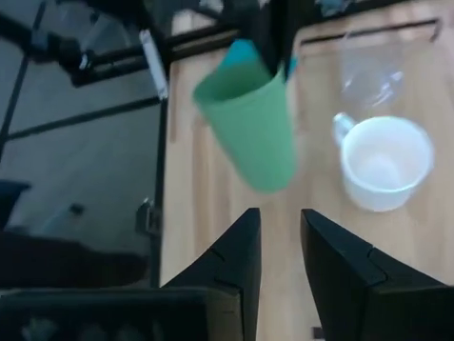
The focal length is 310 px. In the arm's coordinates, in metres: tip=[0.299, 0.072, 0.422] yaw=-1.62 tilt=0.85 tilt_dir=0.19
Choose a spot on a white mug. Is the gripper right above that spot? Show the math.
White mug: pixel (385, 145)
Where the gripper would land: (337, 300)
Error right in the image ≈ 0.075 m
Error up in the image ≈ 0.145 m
Image right, in the arm's axes = (cos(yaw), sin(yaw)) = (cos(-1.62), sin(-1.62)) = (-0.049, -0.999)
Image up, in the arm's axes = (-sin(yaw), cos(yaw)) = (0.999, -0.049)
Move = error right × image right + error up × image up = 0.075 × (-0.049, -0.999) + 0.145 × (0.999, -0.049) = (0.141, -0.082) m
Target = tip + move = (0.299, 0.072) + (0.141, -0.082) = (0.440, -0.010) m
Distance to move = √(0.141² + (-0.082)²) = 0.163 m
Lined up (within 0.02 m)? 0.163 ≥ 0.02, so no
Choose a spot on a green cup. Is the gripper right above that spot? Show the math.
Green cup: pixel (228, 111)
Where the gripper would land: (337, 300)
Error right in the image ≈ -0.060 m
Error up in the image ≈ 0.118 m
Image right, in the arm's axes = (cos(yaw), sin(yaw)) = (cos(-1.62), sin(-1.62)) = (-0.049, -0.999)
Image up, in the arm's axes = (-sin(yaw), cos(yaw)) = (0.999, -0.049)
Move = error right × image right + error up × image up = -0.060 × (-0.049, -0.999) + 0.118 × (0.999, -0.049) = (0.121, 0.054) m
Target = tip + move = (0.299, 0.072) + (0.121, 0.054) = (0.420, 0.126) m
Distance to move = √(0.121² + 0.054²) = 0.133 m
Lined up (within 0.02 m)? 0.133 ≥ 0.02, so no
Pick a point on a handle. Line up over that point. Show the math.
Handle: pixel (343, 121)
Where the gripper would land: (337, 300)
Error right in the image ≈ 0.033 m
Error up in the image ≈ 0.185 m
Image right, in the arm's axes = (cos(yaw), sin(yaw)) = (cos(-1.62), sin(-1.62)) = (-0.049, -0.999)
Image up, in the arm's axes = (-sin(yaw), cos(yaw)) = (0.999, -0.049)
Move = error right × image right + error up × image up = 0.033 × (-0.049, -0.999) + 0.185 × (0.999, -0.049) = (0.183, -0.042) m
Target = tip + move = (0.299, 0.072) + (0.183, -0.042) = (0.482, 0.030) m
Distance to move = √(0.183² + (-0.042)²) = 0.188 m
Lined up already (within 0.02 m)? 0.188 ≥ 0.02, so no
